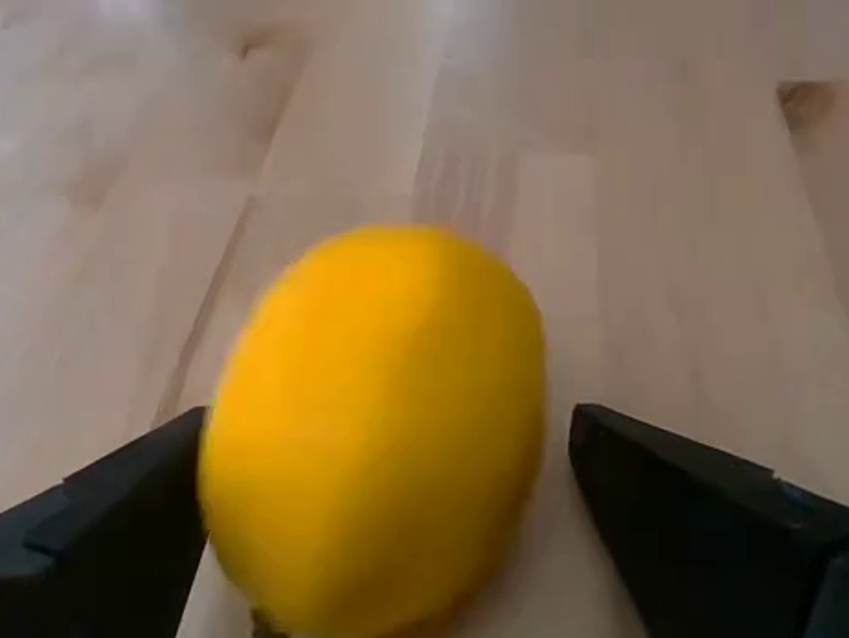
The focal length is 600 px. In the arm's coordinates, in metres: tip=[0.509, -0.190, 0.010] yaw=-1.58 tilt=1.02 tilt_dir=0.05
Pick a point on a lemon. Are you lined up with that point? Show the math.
Lemon: at (372, 432)
Spot straight below the gripper: (394, 441)
Error right in the image ≈ -0.003 m
Error up in the image ≈ -0.015 m
Image right, in the arm's axes = (cos(yaw), sin(yaw)) = (cos(-1.58), sin(-1.58)) = (-0.009, -1.000)
Image up, in the arm's axes = (-sin(yaw), cos(yaw)) = (1.000, -0.009)
Move = error right · image right + error up · image up = -0.003 · (-0.009, -1.000) + (-0.015) · (1.000, -0.009) = (-0.015, 0.003) m
Target = tip + move = (0.509, -0.190) + (-0.015, 0.003) = (0.494, -0.187) m
Distance to move = √((-0.015)² + 0.003²) = 0.015 m
Lined up (within 0.02 m)? 0.015 < 0.02, so yes
